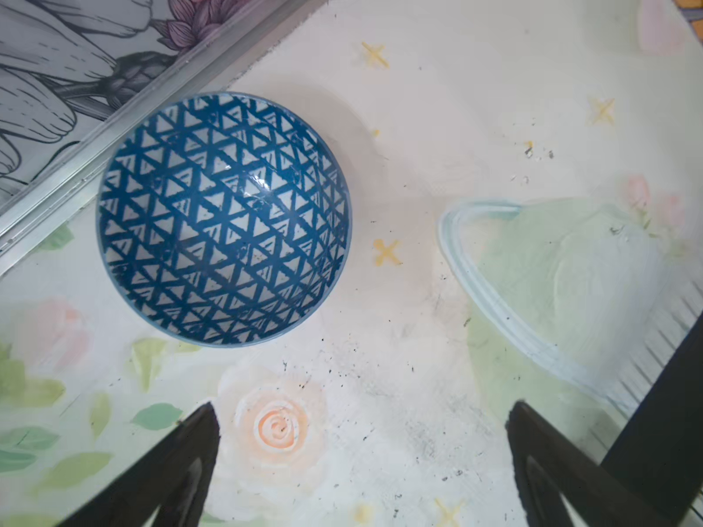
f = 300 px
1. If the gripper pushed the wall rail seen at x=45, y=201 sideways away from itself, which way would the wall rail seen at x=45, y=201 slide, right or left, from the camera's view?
left
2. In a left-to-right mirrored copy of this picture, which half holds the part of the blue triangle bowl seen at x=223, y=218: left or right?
right
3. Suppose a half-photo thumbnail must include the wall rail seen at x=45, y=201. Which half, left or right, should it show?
left
